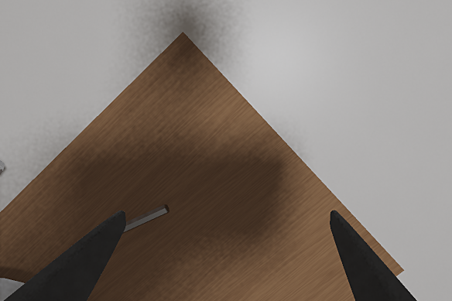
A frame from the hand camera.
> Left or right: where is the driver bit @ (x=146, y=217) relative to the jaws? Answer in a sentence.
The side of the gripper that the driver bit @ (x=146, y=217) is on is the left.
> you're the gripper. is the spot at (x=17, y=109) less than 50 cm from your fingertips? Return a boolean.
true
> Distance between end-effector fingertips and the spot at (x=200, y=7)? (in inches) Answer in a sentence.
The distance from the fingertips to the spot at (x=200, y=7) is 6 in.
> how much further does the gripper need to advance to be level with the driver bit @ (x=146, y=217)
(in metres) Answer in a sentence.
Along where the gripper points, the separation between its tips and the driver bit @ (x=146, y=217) is 0.11 m.
